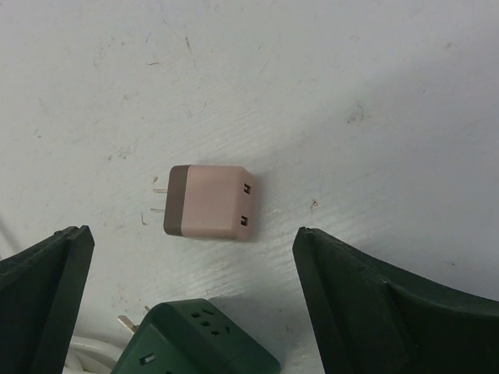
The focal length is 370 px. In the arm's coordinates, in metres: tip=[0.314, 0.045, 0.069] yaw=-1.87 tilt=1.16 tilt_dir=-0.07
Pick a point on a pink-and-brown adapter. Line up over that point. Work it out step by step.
Pink-and-brown adapter: at (208, 203)
Spot straight below the gripper: (244, 245)
Error right in the image: about -0.013 m
Error up in the image: about 0.022 m
Image right, in the arm's axes = (cos(yaw), sin(yaw)) = (cos(-1.87), sin(-1.87)) = (-0.295, -0.956)
Image up, in the arm's axes = (-sin(yaw), cos(yaw)) = (0.956, -0.295)
Move = error right * image right + error up * image up = -0.013 * (-0.295, -0.956) + 0.022 * (0.956, -0.295) = (0.025, 0.006) m
Goal = tip + move = (0.314, 0.045) + (0.025, 0.006) = (0.339, 0.051) m
Length of the move = sqrt(0.025^2 + 0.006^2) = 0.026 m
Already lined up (within 0.02 m)? 0.026 >= 0.02, so no
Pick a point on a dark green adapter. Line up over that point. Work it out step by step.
Dark green adapter: at (192, 356)
Spot straight below the gripper: (244, 245)
Error right in the image: about -0.007 m
Error up in the image: about -0.050 m
Image right, in the arm's axes = (cos(yaw), sin(yaw)) = (cos(-1.87), sin(-1.87)) = (-0.295, -0.956)
Image up, in the arm's axes = (-sin(yaw), cos(yaw)) = (0.956, -0.295)
Move = error right * image right + error up * image up = -0.007 * (-0.295, -0.956) + (-0.050) * (0.956, -0.295) = (-0.046, 0.021) m
Goal = tip + move = (0.314, 0.045) + (-0.046, 0.021) = (0.268, 0.066) m
Length of the move = sqrt((-0.046)^2 + 0.021^2) = 0.051 m
Already lined up (within 0.02 m)? 0.051 >= 0.02, so no
